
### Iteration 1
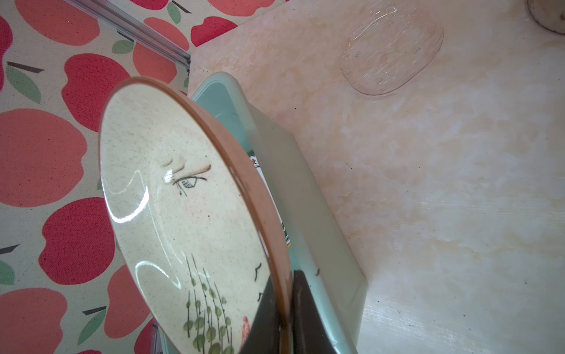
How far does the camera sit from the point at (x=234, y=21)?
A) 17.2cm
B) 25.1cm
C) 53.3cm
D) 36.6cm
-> C) 53.3cm

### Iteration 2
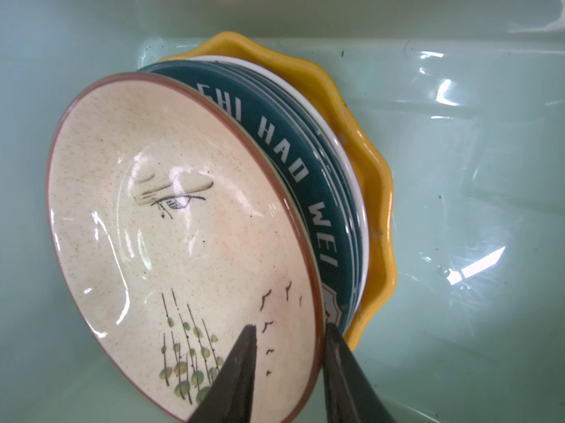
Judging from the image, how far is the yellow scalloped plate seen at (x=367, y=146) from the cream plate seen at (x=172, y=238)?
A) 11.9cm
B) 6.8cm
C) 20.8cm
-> A) 11.9cm
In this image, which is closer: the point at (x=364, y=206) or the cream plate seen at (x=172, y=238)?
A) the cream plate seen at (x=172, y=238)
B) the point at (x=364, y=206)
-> B) the point at (x=364, y=206)
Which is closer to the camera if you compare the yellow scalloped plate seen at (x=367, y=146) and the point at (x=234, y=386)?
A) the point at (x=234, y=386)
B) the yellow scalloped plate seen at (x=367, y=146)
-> A) the point at (x=234, y=386)

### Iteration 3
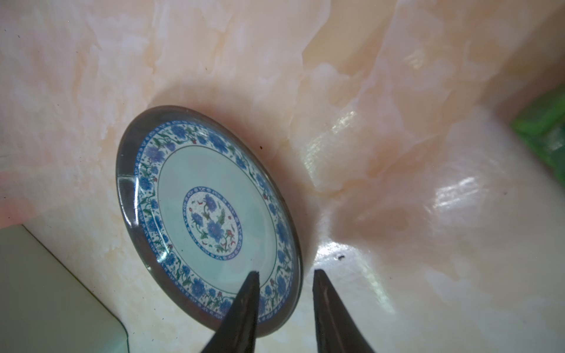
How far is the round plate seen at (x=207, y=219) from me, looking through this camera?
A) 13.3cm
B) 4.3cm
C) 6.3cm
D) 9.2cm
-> A) 13.3cm
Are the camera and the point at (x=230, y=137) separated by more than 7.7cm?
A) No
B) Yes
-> B) Yes
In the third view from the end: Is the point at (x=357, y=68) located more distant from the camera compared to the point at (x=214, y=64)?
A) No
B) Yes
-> A) No

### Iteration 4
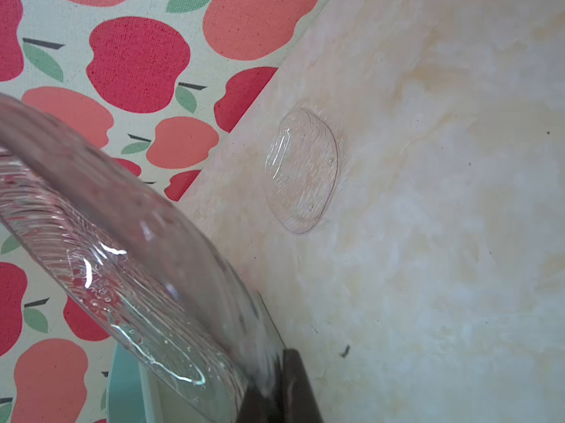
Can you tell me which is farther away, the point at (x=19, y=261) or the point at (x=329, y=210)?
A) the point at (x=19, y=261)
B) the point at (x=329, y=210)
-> A) the point at (x=19, y=261)
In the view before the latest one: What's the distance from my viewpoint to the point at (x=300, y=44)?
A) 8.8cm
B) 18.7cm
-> A) 8.8cm
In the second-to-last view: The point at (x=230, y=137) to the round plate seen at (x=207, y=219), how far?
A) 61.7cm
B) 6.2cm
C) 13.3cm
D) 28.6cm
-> B) 6.2cm
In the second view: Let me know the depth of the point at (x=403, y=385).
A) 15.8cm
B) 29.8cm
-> A) 15.8cm
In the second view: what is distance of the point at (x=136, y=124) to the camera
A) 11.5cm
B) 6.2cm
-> A) 11.5cm
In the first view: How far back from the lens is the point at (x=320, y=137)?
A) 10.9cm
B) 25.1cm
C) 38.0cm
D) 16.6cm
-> C) 38.0cm
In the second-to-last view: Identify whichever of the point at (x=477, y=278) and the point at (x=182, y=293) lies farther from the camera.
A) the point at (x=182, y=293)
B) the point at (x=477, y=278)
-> A) the point at (x=182, y=293)
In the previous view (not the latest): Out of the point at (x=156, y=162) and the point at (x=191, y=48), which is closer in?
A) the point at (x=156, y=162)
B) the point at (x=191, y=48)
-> B) the point at (x=191, y=48)
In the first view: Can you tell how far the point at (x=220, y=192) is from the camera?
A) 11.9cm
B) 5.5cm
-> A) 11.9cm
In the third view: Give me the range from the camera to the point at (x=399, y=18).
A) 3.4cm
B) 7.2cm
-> B) 7.2cm
